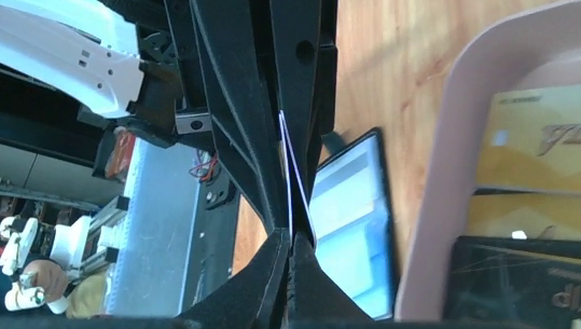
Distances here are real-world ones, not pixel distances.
distance between point (219,295) and point (61,155) - 460.1 cm
distance between point (198,260) and point (493,244) - 42.1 cm
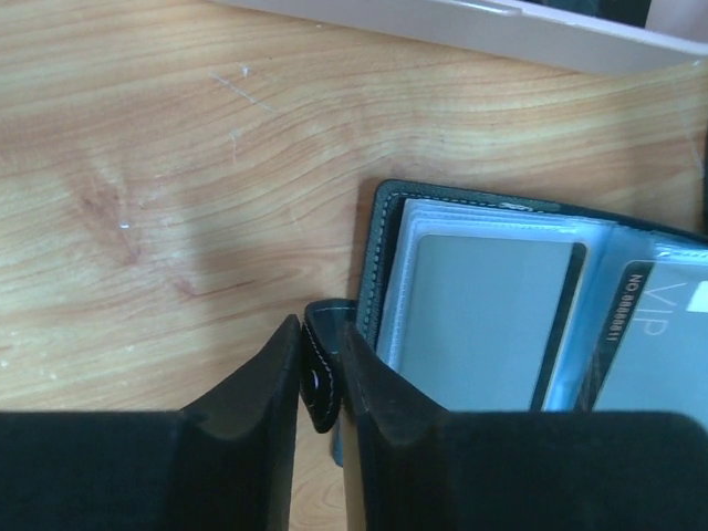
distance between point (164,59) and point (230,142) - 3.0 cm
distance between point (101,366) and point (64,56) - 9.4 cm
